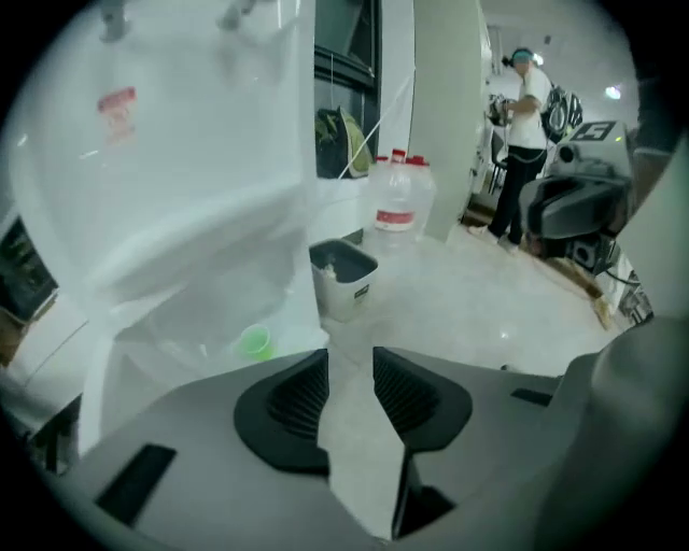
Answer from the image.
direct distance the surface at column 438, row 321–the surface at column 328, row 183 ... 707 millimetres
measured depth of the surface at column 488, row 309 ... 577 millimetres
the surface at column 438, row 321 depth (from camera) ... 549 millimetres
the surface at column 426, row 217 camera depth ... 981 millimetres
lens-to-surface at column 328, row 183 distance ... 637 millimetres
